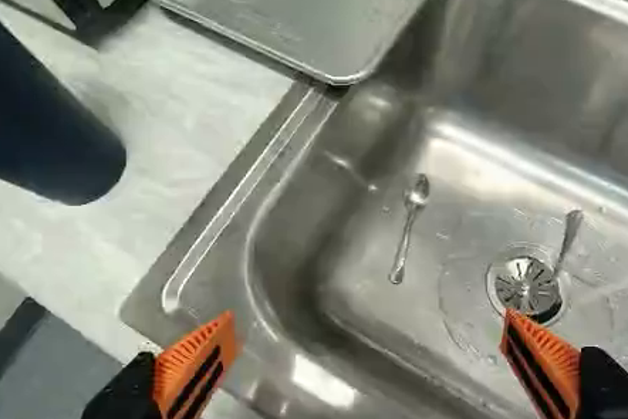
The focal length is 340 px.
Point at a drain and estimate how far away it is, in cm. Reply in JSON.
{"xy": [522, 284], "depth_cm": 46.2}
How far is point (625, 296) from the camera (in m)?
0.448
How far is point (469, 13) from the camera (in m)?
0.364
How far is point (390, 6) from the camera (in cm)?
31.1
